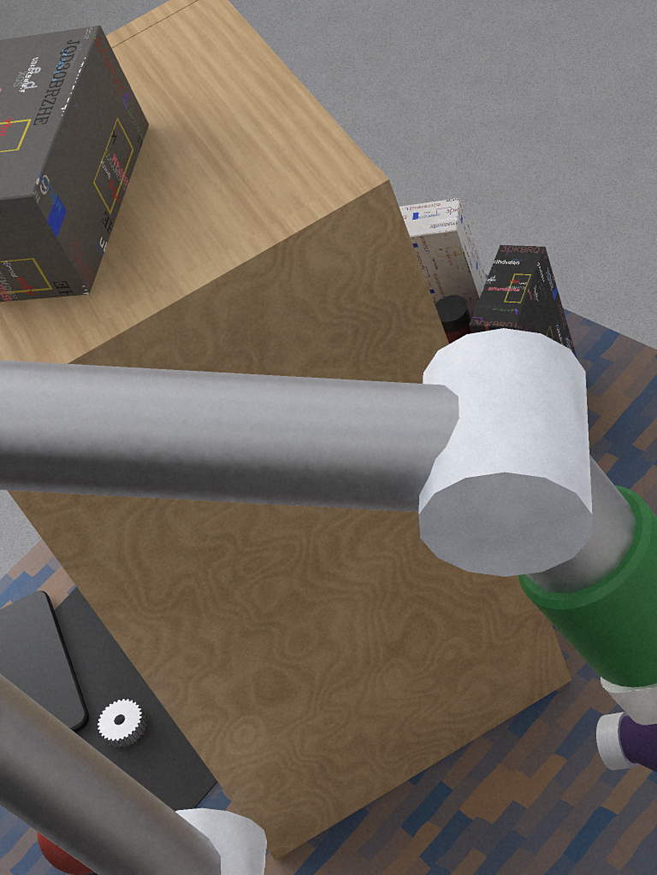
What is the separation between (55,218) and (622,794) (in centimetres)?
61.1

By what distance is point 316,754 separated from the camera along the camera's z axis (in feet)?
3.947

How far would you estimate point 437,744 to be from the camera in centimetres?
126.2

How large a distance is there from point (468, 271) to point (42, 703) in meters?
0.507

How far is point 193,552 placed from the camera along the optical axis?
3.345 ft

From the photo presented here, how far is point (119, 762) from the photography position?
4.469 feet

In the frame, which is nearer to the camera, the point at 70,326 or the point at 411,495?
the point at 411,495

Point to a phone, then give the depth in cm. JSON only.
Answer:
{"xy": [40, 659], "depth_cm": 144.4}

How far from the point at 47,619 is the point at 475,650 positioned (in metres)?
0.436

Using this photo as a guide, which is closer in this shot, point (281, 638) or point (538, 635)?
point (281, 638)

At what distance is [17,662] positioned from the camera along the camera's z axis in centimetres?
144.9

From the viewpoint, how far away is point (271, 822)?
123.1 centimetres

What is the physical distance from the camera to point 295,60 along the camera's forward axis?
3056mm

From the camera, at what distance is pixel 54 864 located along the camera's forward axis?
4.191ft

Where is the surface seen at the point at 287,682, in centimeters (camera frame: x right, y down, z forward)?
(-2.7, 16.5, 113.8)

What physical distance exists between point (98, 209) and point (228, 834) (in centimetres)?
40.9

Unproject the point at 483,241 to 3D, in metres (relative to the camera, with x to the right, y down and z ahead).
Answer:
(0.240, -0.304, 2.613)

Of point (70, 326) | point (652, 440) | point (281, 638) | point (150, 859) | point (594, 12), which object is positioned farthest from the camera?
point (594, 12)
